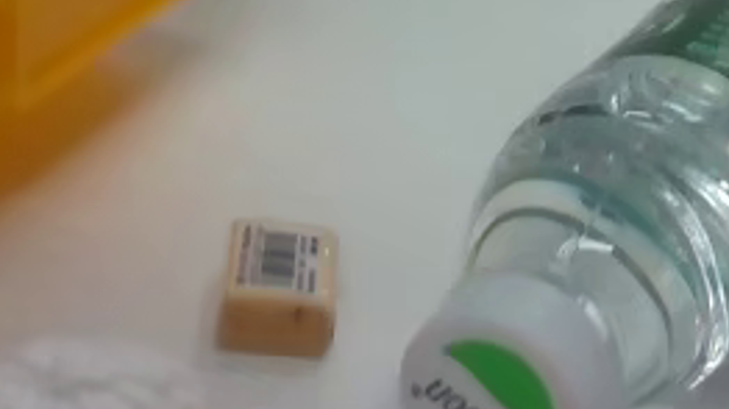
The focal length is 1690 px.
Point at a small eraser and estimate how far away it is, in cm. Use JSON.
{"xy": [279, 282], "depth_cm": 33.4}
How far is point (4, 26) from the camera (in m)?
0.339
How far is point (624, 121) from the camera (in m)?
0.325
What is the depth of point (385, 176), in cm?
41.5
